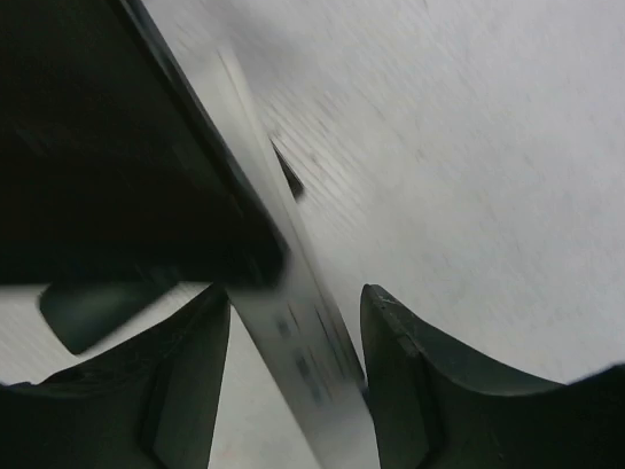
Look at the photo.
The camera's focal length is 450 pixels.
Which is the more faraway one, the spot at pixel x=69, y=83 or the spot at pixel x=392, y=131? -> The spot at pixel x=392, y=131
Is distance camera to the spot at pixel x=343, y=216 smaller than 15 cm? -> No
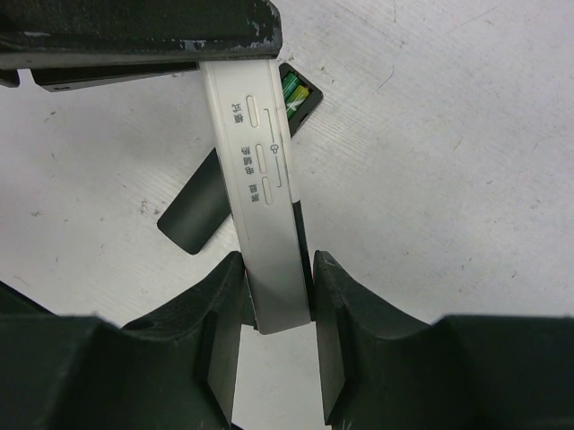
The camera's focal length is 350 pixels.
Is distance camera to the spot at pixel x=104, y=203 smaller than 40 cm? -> Yes
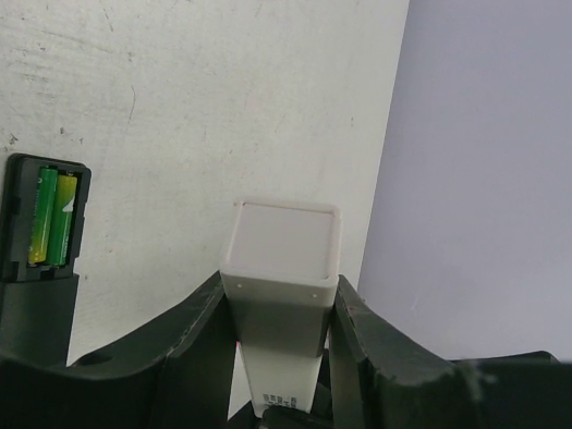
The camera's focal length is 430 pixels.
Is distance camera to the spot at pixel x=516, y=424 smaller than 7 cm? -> Yes
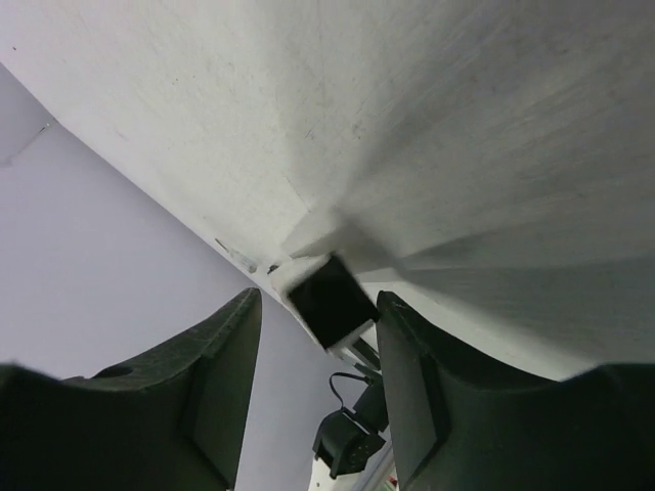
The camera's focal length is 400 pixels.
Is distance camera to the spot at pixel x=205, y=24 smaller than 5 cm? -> No
